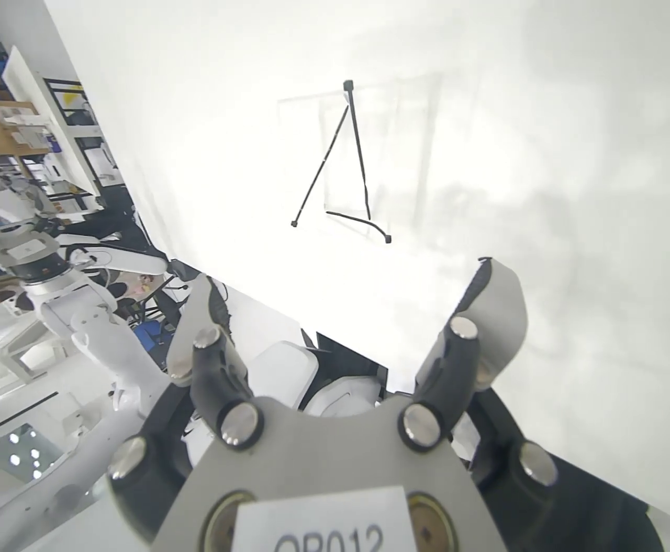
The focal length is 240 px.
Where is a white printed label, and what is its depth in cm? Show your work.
Position in the image: (370, 520)
Opposite edges: (236, 519), (409, 519)
Apparent size = 409 - 236 = 173 px
Physical size ~ 3.2 cm
Distance = focal length * physical size / apparent size = 240 * 3.2 / 173 = 4.4 cm
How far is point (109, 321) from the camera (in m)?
0.490
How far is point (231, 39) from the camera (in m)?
0.214
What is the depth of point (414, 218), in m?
0.185
